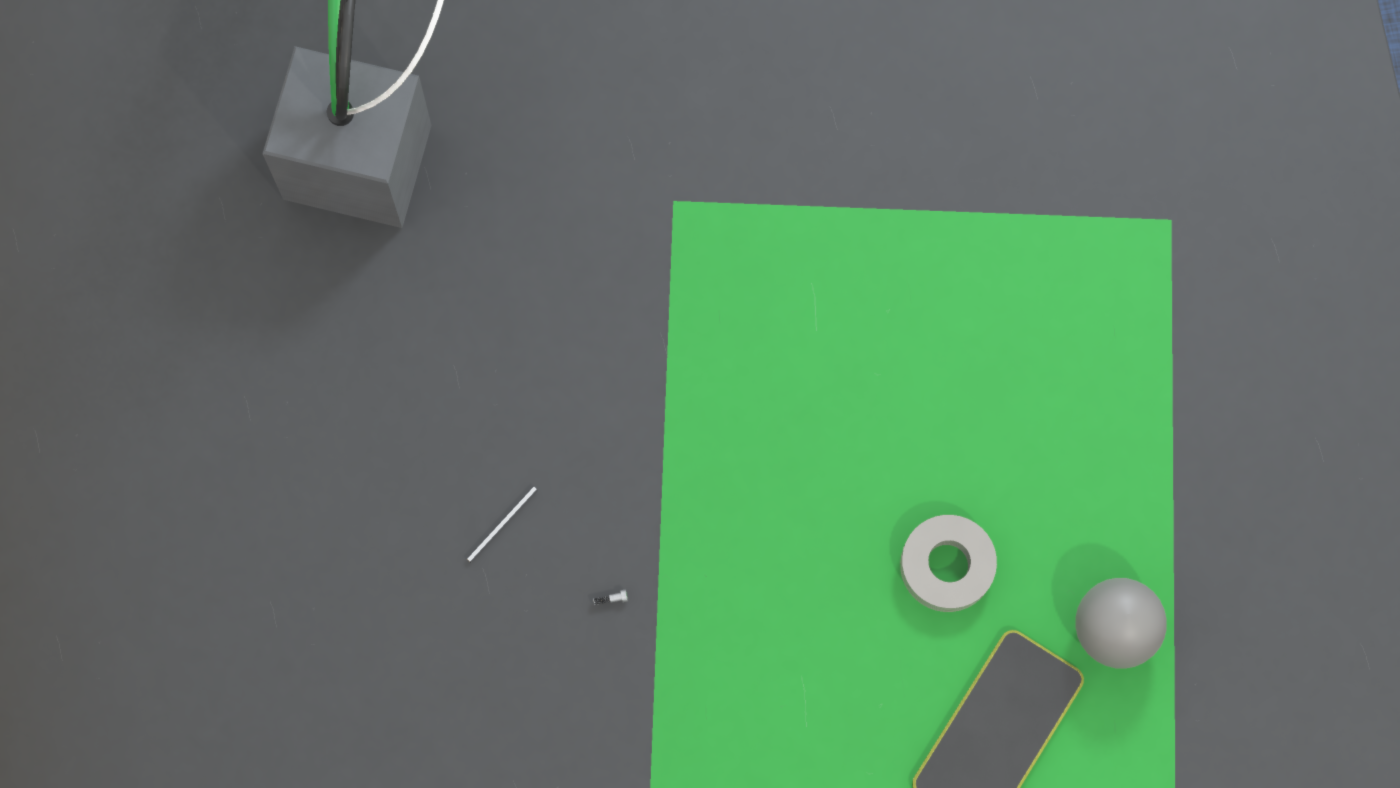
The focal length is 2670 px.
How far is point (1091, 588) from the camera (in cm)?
197.0
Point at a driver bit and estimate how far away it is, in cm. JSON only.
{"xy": [502, 524], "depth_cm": 201.0}
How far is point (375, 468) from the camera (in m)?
2.023
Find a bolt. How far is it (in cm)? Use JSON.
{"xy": [612, 598], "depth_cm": 199.5}
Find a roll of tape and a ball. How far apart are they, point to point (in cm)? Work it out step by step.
Roll of tape: pixel (961, 539), depth ≈ 199.7 cm
Ball: pixel (1121, 623), depth ≈ 193.6 cm
Offset across the image ≈ 12.4 cm
Depth offset = 199.7 - 193.6 = 6.1 cm
Total distance = sqrt(offset across the image^2 + depth offset^2) = sqrt(12.4^2 + 6.1^2) = 13.8 cm
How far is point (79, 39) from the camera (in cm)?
210.1
